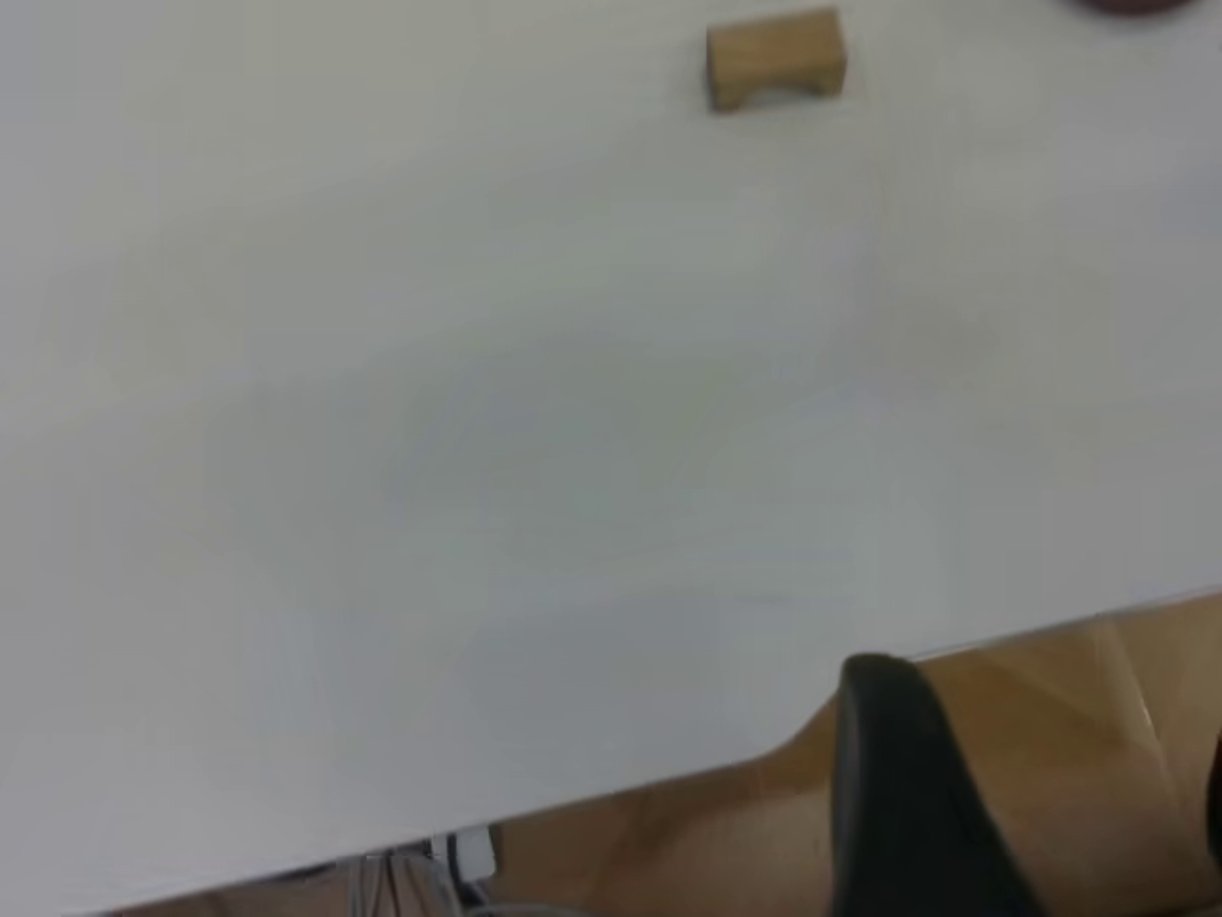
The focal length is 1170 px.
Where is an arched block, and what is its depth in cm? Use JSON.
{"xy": [778, 58], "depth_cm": 55.2}
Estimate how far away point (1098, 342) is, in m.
0.53
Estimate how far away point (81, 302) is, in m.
0.57
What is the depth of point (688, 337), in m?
0.54
